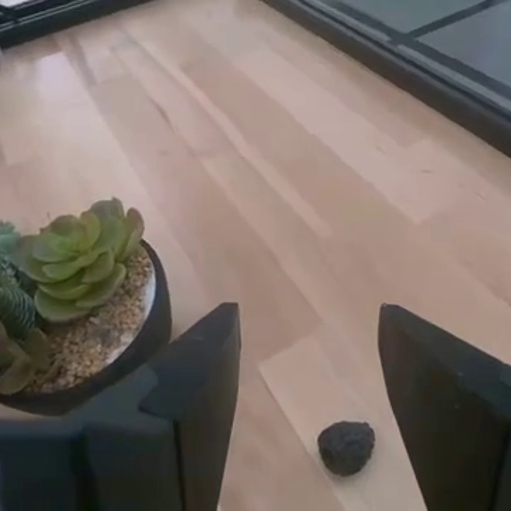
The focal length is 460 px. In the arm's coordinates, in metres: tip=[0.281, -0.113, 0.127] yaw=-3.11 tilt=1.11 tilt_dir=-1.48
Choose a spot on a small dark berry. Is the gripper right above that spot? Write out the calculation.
Small dark berry: at (347, 446)
Where the gripper would land: (331, 499)
Error right in the image ≈ 0.010 m
Error up in the image ≈ 0.018 m
Image right, in the arm's axes = (cos(yaw), sin(yaw)) = (cos(-3.11), sin(-3.11)) = (-1.000, -0.032)
Image up, in the arm's axes = (-sin(yaw), cos(yaw)) = (0.032, -1.000)
Move = error right × image right + error up × image up = 0.010 × (-1.000, -0.032) + 0.018 × (0.032, -1.000) = (-0.009, -0.018) m
New position = tip + move = (0.281, -0.113) + (-0.009, -0.018) = (0.272, -0.131) m
Length of the move = √((-0.009)² + (-0.018)²) = 0.02012 m
Lined up (within 0.02 m)? 0.02012 ≥ 0.02, so no
